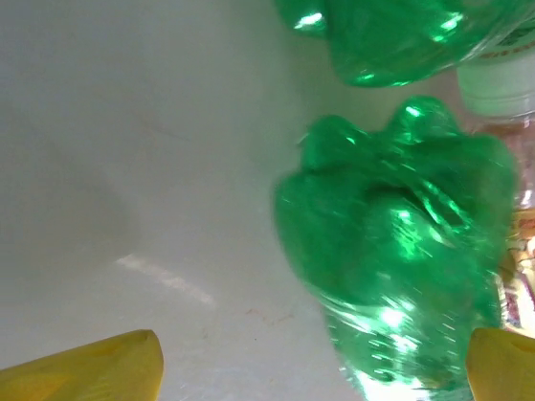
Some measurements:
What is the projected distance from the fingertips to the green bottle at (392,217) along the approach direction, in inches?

Something like 0.7 in.

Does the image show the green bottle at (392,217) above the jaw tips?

Yes.

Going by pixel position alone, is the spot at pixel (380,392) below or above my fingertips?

In the picture, the spot at pixel (380,392) is below the fingertips.

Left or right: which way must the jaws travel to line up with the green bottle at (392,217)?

My answer: right.

